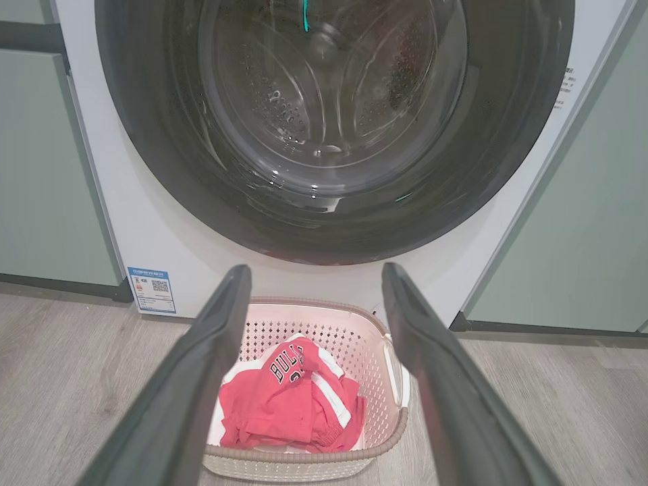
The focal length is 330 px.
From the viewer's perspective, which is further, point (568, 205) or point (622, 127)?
point (568, 205)

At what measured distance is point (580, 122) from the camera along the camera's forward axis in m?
0.429

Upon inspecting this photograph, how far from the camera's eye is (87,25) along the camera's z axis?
35.5 cm

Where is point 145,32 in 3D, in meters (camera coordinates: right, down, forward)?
(-0.182, -0.215, 0.337)

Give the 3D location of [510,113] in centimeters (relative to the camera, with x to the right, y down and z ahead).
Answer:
(21.4, -14.9, 37.6)

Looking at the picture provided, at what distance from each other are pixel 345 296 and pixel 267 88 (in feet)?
1.166

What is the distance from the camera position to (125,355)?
592mm

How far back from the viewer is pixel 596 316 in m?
0.659

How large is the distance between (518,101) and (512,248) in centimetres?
26.5

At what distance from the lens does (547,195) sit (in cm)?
48.8

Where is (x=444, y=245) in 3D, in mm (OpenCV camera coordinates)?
(193, 3, 525)

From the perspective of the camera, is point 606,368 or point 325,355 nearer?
point 325,355

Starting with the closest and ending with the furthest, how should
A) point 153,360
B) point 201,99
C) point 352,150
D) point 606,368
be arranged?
point 201,99 → point 352,150 → point 153,360 → point 606,368

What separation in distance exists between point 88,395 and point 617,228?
91.7cm

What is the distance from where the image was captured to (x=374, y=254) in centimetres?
47.8

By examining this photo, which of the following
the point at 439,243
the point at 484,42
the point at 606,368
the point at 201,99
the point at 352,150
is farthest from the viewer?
the point at 606,368

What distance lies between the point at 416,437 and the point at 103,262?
0.617 m

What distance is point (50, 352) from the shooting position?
0.575 metres

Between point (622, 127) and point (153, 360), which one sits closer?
point (622, 127)

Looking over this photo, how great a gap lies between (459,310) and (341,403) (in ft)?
1.084

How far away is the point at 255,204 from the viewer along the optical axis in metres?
0.454

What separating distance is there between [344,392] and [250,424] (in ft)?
0.590

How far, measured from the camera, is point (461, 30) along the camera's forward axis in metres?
0.347
